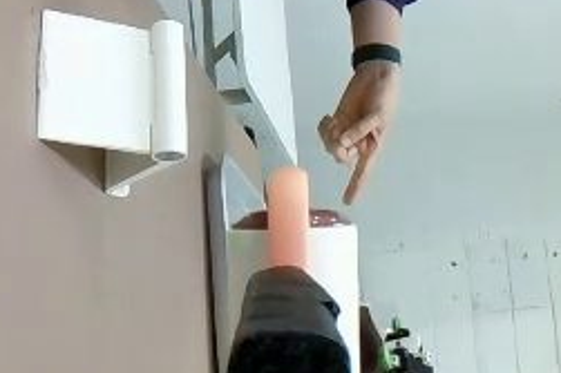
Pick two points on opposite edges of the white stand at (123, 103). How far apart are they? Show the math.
True size ≈ 10.7 cm
Opposite edges: (39, 103), (184, 103)
Apparent size = 184 - 39 = 145 px
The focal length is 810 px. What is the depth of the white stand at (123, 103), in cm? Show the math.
Depth = focal length × true size / apparent size = 810 × 10.7 / 145 = 59.8 cm
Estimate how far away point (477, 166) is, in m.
4.137
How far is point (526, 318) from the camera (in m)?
3.877
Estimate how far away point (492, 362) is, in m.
3.866
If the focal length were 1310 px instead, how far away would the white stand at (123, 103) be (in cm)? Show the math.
Depth = focal length × true size / apparent size = 1310 × 10.7 / 145 = 96.7 cm
